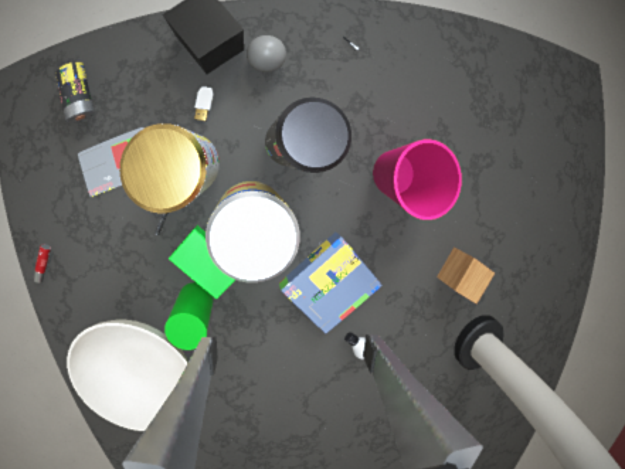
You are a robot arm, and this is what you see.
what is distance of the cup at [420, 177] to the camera It's about 362 millimeters away.
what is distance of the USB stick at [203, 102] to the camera It's about 309 millimeters away.
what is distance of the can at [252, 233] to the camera It's about 248 millimeters away.
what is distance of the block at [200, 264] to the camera It's about 332 millimeters away.
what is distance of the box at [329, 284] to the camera It's about 364 millimeters away.
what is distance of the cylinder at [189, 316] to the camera It's about 285 millimeters away.
